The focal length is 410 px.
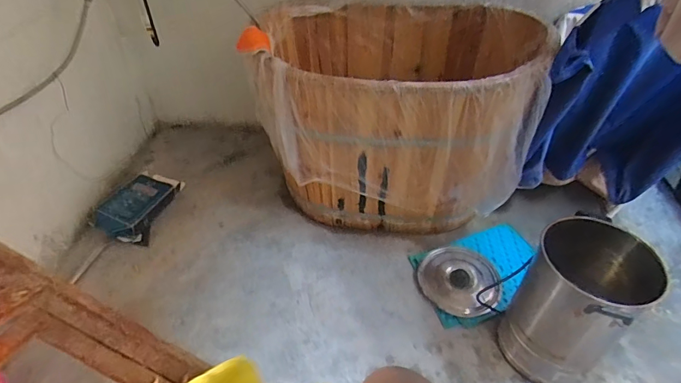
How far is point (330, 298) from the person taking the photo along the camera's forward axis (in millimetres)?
1248

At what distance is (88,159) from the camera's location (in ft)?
5.058

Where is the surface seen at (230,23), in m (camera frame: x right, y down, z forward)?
(-0.458, -0.698, 1.684)

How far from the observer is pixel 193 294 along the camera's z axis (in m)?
1.285

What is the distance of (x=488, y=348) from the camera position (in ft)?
3.808

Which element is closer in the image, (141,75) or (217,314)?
(217,314)

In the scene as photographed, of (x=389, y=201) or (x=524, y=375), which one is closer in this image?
(x=524, y=375)

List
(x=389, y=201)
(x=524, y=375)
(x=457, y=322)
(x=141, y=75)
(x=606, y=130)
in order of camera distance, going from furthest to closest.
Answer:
(x=141, y=75)
(x=606, y=130)
(x=389, y=201)
(x=457, y=322)
(x=524, y=375)

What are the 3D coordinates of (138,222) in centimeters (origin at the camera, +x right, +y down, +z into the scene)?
(-73.6, 11.4, 147.3)

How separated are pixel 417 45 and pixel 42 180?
1.454 meters

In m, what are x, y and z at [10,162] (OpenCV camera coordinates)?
(-1.007, -0.088, 1.235)

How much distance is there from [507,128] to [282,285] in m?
0.828

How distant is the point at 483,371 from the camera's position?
1.092m

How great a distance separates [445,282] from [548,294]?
384 mm

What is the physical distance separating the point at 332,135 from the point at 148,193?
0.808 metres

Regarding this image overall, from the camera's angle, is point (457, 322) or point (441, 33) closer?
point (457, 322)

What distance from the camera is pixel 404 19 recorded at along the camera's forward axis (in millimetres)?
1611

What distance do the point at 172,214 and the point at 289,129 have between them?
2.275 feet

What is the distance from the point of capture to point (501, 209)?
1623mm

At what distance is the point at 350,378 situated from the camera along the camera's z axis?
106.8cm

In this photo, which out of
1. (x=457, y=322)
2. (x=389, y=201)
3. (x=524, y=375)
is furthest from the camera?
(x=389, y=201)

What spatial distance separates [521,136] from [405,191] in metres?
0.390

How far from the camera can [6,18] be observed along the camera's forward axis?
1195 millimetres
